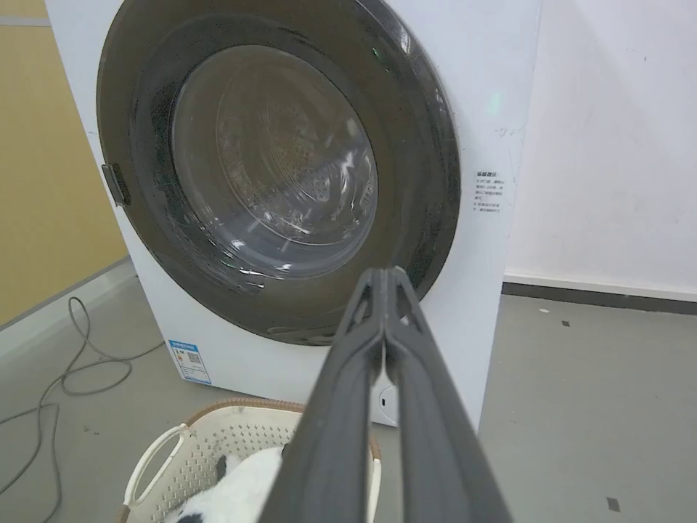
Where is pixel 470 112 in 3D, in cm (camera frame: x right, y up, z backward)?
(12.6, 15.3, -35.4)

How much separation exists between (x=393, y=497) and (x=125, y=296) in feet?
3.413

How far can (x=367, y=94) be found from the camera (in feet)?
1.166

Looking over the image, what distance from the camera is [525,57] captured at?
315mm

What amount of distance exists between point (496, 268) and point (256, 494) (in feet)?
1.377

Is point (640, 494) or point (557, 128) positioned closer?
point (640, 494)

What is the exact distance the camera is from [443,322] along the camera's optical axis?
491mm

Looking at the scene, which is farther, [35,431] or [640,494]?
[35,431]

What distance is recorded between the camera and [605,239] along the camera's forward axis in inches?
32.34

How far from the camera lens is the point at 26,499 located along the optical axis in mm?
613

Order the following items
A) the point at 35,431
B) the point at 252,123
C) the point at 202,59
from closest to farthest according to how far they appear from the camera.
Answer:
the point at 202,59
the point at 252,123
the point at 35,431

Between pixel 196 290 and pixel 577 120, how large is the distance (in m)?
0.833

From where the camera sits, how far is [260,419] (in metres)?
0.570

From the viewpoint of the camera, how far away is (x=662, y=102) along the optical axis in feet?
2.167

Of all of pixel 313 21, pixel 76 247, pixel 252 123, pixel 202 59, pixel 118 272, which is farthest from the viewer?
pixel 118 272

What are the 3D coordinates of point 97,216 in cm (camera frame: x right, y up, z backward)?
(-76.6, 13.9, -113.0)

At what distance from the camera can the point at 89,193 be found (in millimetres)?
1100

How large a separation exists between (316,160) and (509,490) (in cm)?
58.6

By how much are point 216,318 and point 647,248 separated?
0.983 metres

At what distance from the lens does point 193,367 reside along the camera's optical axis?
751mm

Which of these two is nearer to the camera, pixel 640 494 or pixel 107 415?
pixel 640 494

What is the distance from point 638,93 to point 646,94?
16 millimetres

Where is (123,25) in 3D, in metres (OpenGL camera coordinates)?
(-0.251, 0.264, -0.401)
